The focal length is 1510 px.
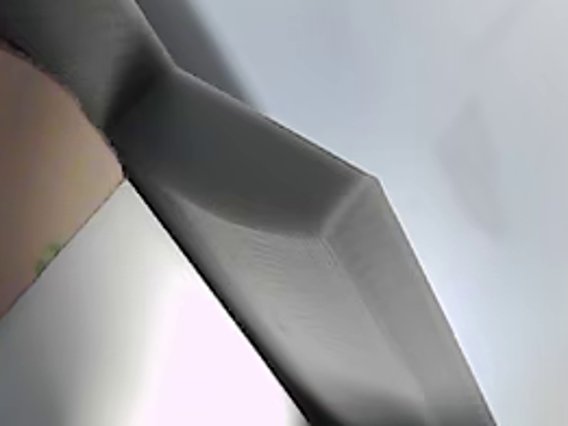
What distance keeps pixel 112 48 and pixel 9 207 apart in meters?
0.02

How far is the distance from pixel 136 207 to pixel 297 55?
18.2cm

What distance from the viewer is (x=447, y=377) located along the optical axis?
0.435 feet

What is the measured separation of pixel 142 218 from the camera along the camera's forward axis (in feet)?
0.39

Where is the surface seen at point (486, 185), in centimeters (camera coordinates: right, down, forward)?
(5.0, -0.7, 37.2)

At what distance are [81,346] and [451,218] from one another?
253 millimetres

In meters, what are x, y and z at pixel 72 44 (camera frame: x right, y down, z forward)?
(-0.016, -0.013, 0.113)

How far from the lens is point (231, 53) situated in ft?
0.93

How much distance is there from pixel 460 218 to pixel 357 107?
2.45 inches

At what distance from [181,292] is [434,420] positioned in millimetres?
27

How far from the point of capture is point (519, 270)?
0.40 m

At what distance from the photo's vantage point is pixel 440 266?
373mm

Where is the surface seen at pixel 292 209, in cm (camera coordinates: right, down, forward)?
(0.1, 0.0, 11.0)

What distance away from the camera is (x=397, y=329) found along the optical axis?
12.2cm

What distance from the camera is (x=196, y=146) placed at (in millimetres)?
116

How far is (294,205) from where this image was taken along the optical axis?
0.362ft

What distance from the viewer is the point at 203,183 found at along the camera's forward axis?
0.11 metres
